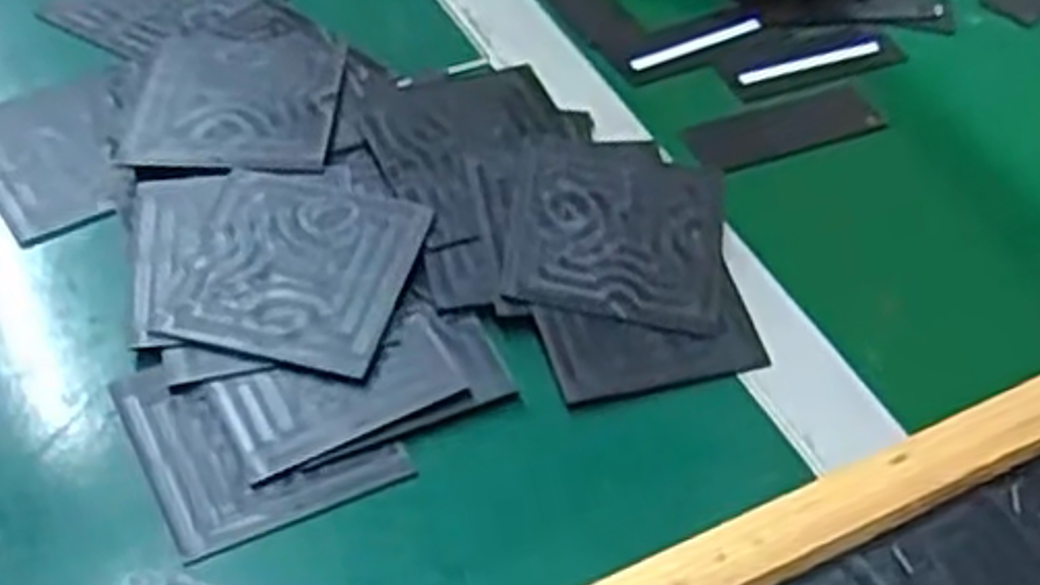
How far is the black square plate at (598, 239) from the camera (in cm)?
46.7
